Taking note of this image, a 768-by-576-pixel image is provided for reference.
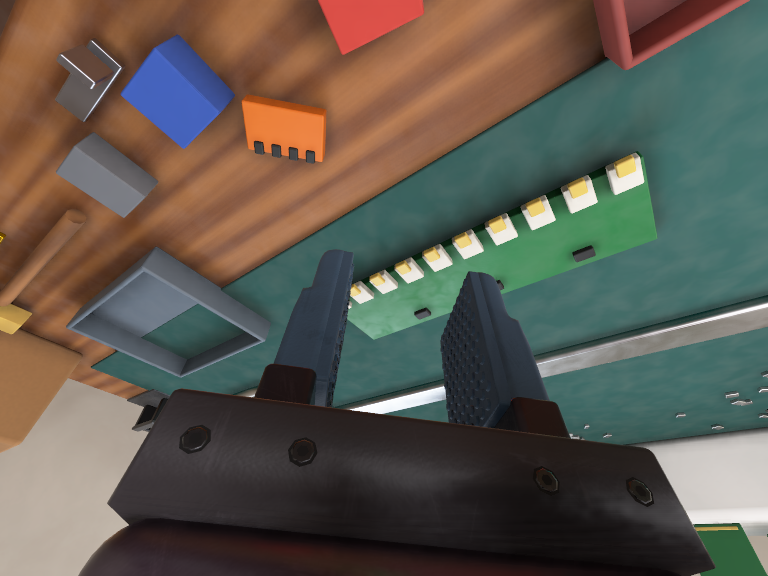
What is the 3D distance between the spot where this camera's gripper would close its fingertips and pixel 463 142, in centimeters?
29.6

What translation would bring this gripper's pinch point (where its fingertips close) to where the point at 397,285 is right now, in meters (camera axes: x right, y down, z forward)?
(0.013, -0.008, 0.369)

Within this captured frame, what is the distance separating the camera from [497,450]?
0.210 feet

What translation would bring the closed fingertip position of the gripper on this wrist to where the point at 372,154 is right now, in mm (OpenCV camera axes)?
(-19, -153, 251)

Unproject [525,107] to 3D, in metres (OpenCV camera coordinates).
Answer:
(0.137, -0.174, 0.332)

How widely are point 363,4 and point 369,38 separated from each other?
2.0 cm

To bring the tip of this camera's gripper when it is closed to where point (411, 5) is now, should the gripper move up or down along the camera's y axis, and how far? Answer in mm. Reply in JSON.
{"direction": "up", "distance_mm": 205}

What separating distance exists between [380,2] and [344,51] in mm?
41

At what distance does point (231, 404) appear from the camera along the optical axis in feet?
0.205

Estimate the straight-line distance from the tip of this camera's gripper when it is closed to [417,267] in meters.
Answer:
0.342

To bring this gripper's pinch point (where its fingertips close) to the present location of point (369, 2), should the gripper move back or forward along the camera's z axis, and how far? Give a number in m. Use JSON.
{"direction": "forward", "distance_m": 0.112}

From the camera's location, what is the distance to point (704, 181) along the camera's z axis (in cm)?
37.8

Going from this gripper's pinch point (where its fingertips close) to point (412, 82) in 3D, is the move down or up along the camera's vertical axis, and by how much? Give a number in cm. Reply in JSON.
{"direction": "up", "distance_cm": 20.0}

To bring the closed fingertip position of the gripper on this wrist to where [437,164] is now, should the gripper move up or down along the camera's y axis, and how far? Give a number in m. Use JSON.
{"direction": "up", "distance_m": 0.141}

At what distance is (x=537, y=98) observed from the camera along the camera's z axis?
13.04 inches

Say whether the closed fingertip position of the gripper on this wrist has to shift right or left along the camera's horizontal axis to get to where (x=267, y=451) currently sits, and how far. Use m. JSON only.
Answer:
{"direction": "left", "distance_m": 0.026}

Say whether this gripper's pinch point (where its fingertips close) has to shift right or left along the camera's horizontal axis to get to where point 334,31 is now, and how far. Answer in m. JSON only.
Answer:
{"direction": "left", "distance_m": 0.044}

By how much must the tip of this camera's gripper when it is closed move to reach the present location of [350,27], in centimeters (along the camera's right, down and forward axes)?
(-3.1, -19.8, 12.3)

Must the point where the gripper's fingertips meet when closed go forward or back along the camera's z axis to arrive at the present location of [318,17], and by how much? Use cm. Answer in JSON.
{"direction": "forward", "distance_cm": 16.2}

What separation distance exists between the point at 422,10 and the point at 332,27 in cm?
6.7
